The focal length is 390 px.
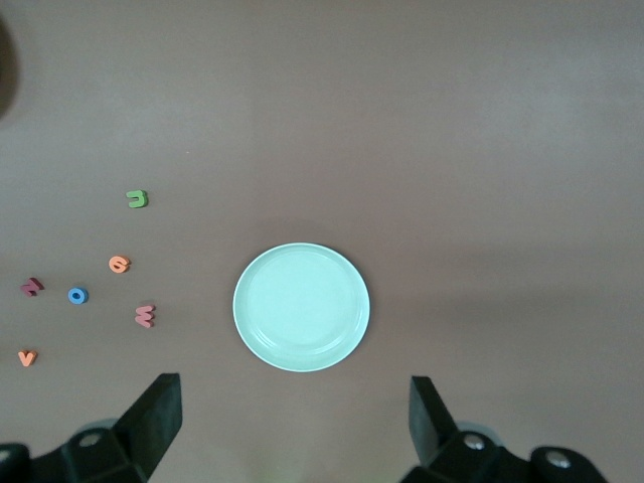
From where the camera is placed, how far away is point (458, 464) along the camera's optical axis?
0.314 feet

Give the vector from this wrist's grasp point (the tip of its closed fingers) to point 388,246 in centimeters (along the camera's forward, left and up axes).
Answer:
(40.5, -10.5, 5.5)

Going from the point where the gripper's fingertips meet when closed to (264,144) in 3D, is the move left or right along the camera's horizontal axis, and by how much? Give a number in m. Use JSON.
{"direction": "left", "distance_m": 0.074}

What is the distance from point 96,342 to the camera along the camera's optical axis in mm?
608

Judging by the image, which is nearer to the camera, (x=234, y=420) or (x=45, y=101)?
(x=45, y=101)

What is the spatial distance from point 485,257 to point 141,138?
0.523 meters

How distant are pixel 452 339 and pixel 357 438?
0.736ft

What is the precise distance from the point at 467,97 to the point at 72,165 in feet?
1.852

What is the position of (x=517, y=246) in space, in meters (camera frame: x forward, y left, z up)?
(0.565, -0.282, -0.004)

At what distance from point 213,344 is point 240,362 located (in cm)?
5.1

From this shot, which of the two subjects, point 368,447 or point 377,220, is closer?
point 377,220

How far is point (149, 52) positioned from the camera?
52.5 cm

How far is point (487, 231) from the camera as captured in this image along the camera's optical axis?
22.14 inches

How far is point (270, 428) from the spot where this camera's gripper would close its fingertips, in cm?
53.2

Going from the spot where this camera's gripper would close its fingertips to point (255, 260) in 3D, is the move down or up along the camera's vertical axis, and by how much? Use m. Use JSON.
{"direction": "up", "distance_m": 0.036}

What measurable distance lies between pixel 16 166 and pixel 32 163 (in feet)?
0.080

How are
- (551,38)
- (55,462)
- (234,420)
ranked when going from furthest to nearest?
(234,420)
(551,38)
(55,462)

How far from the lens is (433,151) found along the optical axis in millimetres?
542

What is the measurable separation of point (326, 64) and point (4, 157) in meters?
0.480

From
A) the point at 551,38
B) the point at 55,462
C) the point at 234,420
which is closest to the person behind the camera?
the point at 55,462

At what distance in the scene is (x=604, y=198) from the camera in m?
0.550

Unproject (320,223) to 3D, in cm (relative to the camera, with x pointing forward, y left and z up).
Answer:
(56.4, 0.6, 2.8)

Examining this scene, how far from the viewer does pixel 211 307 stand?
59.3 cm

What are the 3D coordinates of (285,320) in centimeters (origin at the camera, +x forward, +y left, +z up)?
(58.9, 5.9, -11.7)

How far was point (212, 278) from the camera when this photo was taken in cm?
58.4

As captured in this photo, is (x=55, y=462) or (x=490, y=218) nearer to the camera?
(x=55, y=462)

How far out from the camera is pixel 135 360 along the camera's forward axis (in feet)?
2.012
